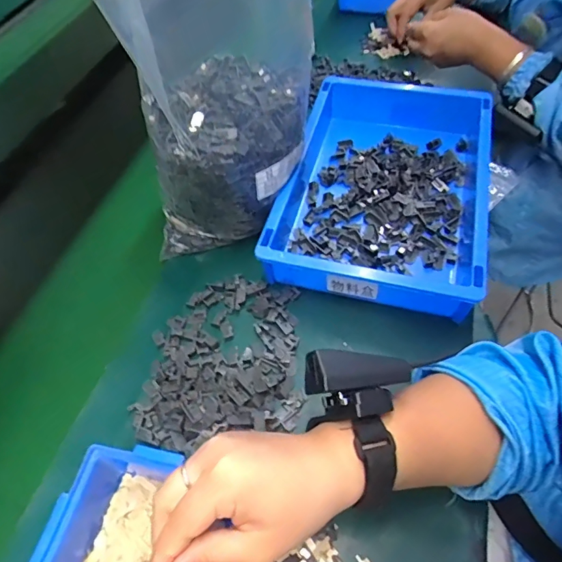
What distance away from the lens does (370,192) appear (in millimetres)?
512

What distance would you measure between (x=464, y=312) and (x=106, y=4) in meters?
0.38

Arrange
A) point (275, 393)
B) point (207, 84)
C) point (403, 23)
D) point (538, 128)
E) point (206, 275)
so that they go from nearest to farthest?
point (275, 393), point (207, 84), point (206, 275), point (538, 128), point (403, 23)

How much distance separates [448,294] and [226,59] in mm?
326

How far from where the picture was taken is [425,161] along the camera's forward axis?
21.32 inches

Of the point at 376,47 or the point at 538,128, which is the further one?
the point at 376,47

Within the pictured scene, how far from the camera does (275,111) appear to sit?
418mm

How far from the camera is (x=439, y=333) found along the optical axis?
0.44m

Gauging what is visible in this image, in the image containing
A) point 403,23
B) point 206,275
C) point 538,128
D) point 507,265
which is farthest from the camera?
point 507,265

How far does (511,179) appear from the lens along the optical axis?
0.54 metres

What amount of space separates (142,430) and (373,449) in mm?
215

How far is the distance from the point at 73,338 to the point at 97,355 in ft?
0.12

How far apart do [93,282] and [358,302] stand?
291 millimetres

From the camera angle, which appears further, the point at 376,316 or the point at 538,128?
the point at 538,128

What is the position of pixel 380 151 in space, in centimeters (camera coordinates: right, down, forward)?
(13.0, -16.9, 56.4)

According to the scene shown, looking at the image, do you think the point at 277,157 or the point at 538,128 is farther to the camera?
the point at 538,128

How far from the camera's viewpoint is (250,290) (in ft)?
1.53

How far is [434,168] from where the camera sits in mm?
536

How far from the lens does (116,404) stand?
40.0cm

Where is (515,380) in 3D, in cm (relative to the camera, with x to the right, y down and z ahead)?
(16.8, 7.1, 31.0)

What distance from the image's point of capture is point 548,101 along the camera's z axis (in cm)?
49.7

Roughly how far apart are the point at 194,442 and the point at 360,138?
472mm

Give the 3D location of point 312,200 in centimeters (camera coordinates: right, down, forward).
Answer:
(3.8, -9.6, 51.6)
